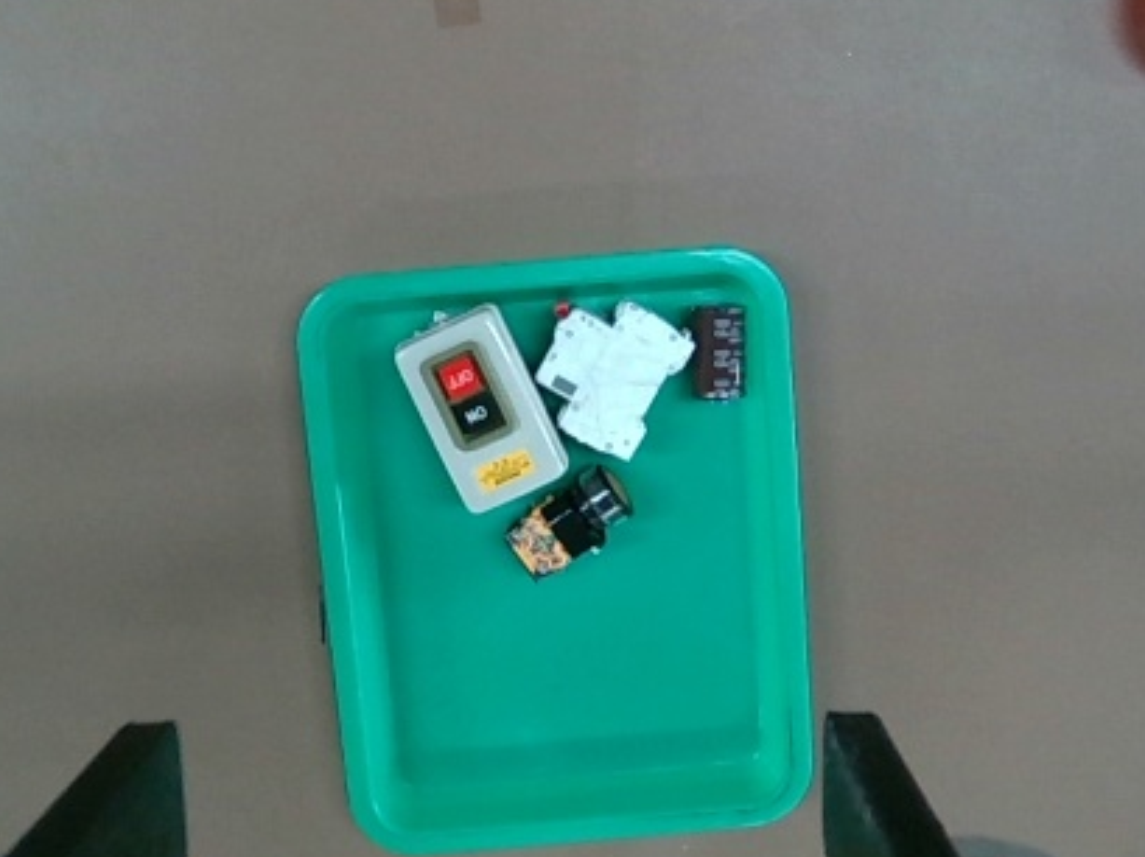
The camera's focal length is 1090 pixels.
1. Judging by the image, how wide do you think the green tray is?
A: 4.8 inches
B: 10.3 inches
B
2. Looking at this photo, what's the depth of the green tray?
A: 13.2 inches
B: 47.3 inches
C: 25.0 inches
C
